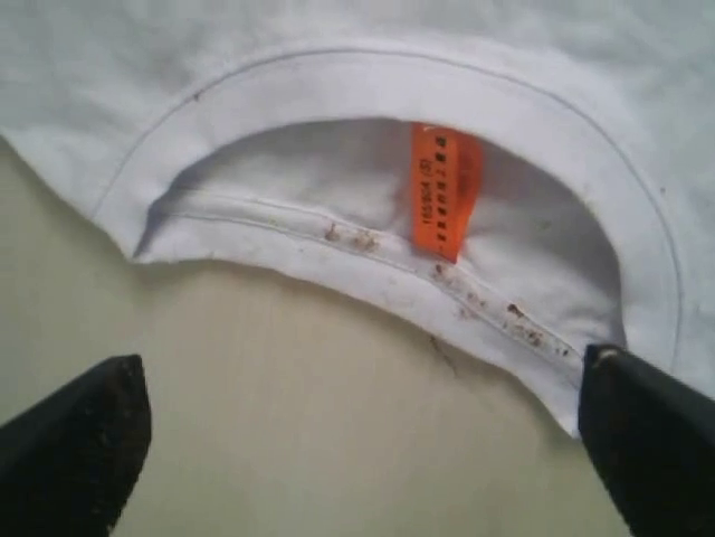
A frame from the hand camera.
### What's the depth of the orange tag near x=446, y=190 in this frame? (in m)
0.165

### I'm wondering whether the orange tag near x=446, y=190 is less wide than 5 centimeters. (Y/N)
Y

